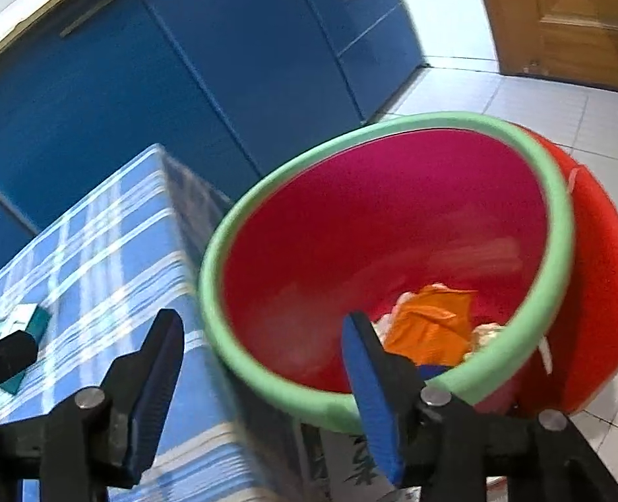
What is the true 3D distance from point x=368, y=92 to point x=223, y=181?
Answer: The Euclidean distance from point x=368, y=92 to point x=223, y=181 measures 55.1 cm.
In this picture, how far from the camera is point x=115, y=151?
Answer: The scene depth at point x=115, y=151 is 72.2 cm.
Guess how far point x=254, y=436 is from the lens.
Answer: In this image, the depth of point x=254, y=436 is roughly 20.1 cm.
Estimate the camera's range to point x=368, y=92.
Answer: As far as I can tell, point x=368, y=92 is 115.9 cm from the camera.
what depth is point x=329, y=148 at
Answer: From where the picture was taken, point x=329, y=148 is about 34.5 cm away.
